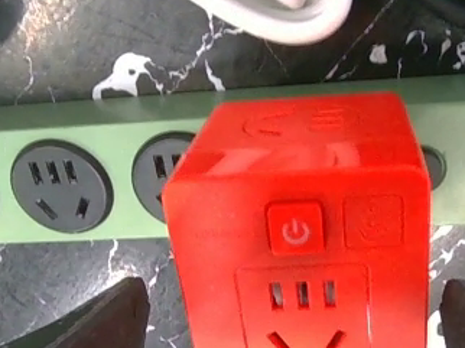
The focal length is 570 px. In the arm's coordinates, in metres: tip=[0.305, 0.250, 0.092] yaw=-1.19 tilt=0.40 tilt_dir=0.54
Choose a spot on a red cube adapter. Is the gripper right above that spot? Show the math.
Red cube adapter: pixel (296, 198)
Spot straight below the gripper: (293, 286)
Gap right in the image ≈ 0.001 m
Gap up in the image ≈ 0.030 m
Image right, in the arm's axes = (cos(yaw), sin(yaw)) = (cos(-1.19), sin(-1.19)) = (0.372, -0.928)
Image up, in the arm's axes = (-sin(yaw), cos(yaw)) = (0.928, 0.372)
Move = gap right * image right + gap up * image up = 0.001 * (0.372, -0.928) + 0.030 * (0.928, 0.372) = (0.028, 0.010) m
Target = tip + move = (0.305, 0.250) + (0.028, 0.010) = (0.333, 0.260) m
Distance to move = sqrt(0.028^2 + 0.010^2) = 0.030 m
Lined up (within 0.02 m)? 0.030 >= 0.02, so no
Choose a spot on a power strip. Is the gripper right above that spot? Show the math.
Power strip: pixel (459, 116)
Spot straight below the gripper: (293, 286)
Gap right in the image ≈ 0.049 m
Gap up in the image ≈ 0.030 m
Image right, in the arm's axes = (cos(yaw), sin(yaw)) = (cos(-1.19), sin(-1.19)) = (0.372, -0.928)
Image up, in the arm's axes = (-sin(yaw), cos(yaw)) = (0.928, 0.372)
Move = gap right * image right + gap up * image up = 0.049 * (0.372, -0.928) + 0.030 * (0.928, 0.372) = (0.046, -0.034) m
Target = tip + move = (0.305, 0.250) + (0.046, -0.034) = (0.351, 0.216) m
Distance to move = sqrt(0.046^2 + (-0.034)^2) = 0.057 m
Lined up (within 0.02 m)? 0.057 >= 0.02, so no
